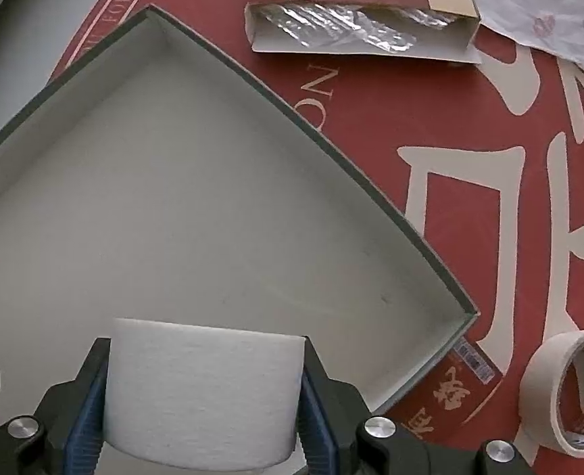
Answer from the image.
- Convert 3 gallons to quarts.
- 3 gallons is 12 quarts.
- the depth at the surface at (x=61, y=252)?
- Depth: 18.3 cm.
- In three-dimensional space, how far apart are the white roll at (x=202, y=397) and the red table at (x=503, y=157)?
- Estimated: 17.9 cm.
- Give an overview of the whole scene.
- A dark gripper holds a white, roll-like object over a large, shallow, pale grey box or tray. The box sits on a red surface with large pale lettering or markings. A small open box with shiny clear plastic inside is at the top, and part of a pale ring-shaped roll shows at the right edge.
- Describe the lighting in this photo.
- Dim, soft and fairly even
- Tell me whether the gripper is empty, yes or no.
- No, it is holding a white object.
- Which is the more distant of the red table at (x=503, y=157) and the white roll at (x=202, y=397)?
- The farther one is the red table.
